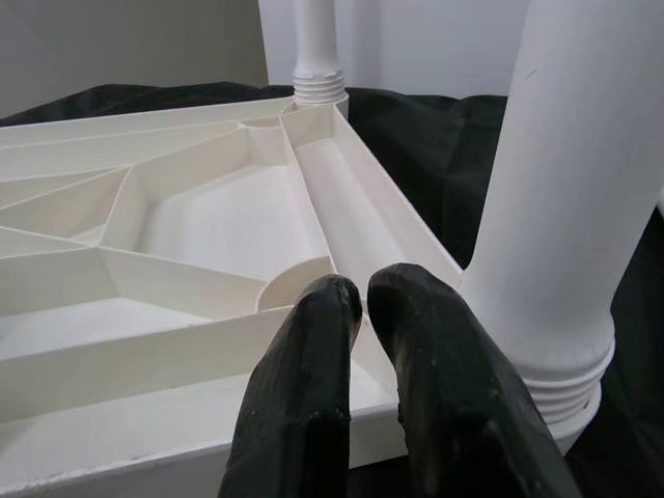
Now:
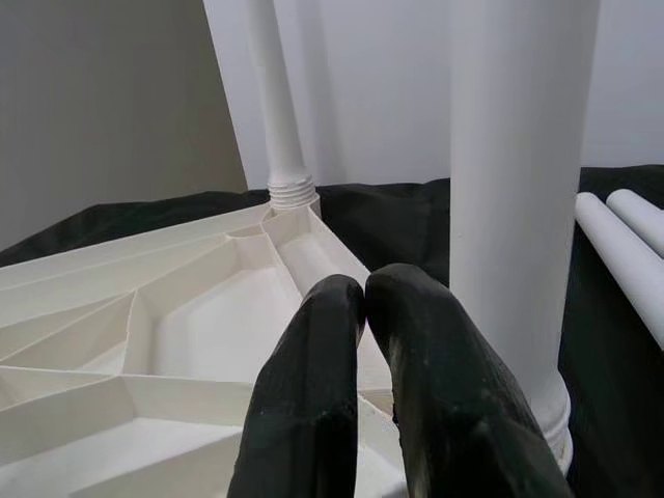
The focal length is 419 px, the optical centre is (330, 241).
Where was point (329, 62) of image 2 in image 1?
out of view
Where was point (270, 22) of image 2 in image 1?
out of view
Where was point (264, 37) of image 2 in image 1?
out of view
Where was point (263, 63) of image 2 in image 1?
out of view
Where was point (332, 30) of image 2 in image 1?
out of view
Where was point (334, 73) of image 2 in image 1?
out of view
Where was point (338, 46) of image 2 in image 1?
out of view
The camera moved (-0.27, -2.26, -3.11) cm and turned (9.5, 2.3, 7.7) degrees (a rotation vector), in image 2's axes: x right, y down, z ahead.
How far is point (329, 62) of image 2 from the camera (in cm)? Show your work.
Same point in image 1: out of view, so can't triangulate
Depth ≈ 46.7 cm
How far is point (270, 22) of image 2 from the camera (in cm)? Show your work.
Same point in image 1: out of view, so can't triangulate
Depth ≈ 44.1 cm
